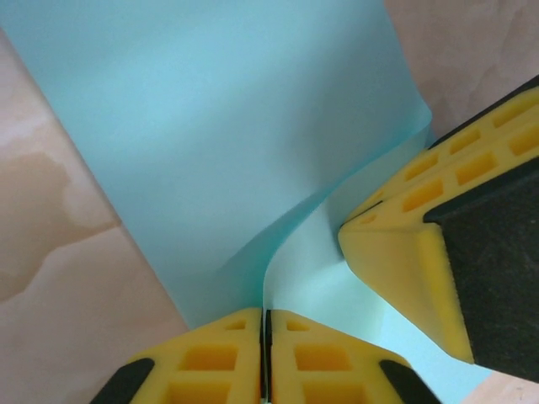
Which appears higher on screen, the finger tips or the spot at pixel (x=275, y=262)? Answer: the spot at pixel (x=275, y=262)
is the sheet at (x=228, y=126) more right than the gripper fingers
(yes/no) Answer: no
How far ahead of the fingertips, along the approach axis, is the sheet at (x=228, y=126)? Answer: ~21mm
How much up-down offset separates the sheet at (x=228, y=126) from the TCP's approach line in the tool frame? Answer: up: 52mm
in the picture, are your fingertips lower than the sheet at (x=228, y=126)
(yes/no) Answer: yes
